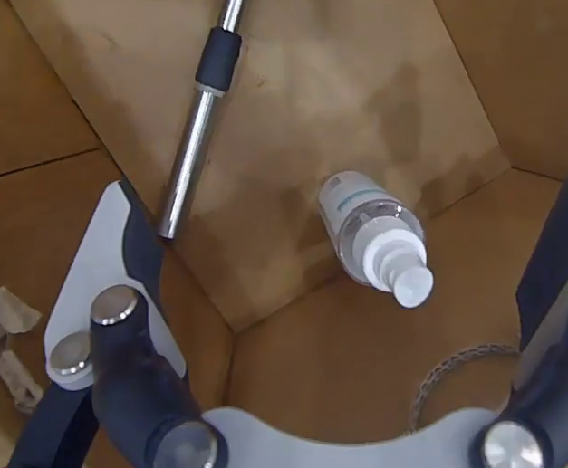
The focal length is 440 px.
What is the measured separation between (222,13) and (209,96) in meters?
0.05

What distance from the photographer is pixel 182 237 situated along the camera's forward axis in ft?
0.95

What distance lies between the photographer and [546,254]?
9.1 centimetres

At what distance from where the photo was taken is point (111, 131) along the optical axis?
270mm

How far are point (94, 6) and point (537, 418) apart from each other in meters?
0.28

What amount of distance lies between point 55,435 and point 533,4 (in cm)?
20.9

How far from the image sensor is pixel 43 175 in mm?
211

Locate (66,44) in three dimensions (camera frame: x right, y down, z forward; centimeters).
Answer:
(-12.4, -10.3, 25.3)

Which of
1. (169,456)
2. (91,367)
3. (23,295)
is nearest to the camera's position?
(169,456)

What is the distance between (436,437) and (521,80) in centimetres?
20.5

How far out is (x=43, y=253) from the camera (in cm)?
18.9

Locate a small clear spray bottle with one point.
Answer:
(361,226)

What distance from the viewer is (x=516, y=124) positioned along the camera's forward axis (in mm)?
238

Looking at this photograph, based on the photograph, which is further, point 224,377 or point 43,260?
point 224,377

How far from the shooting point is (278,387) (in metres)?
0.25

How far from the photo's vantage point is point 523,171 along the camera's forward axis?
264mm

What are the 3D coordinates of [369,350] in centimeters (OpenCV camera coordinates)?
(4.1, 5.8, 22.7)

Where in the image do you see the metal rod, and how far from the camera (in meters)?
(225,48), 0.240 meters

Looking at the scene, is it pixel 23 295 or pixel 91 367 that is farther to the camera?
pixel 23 295
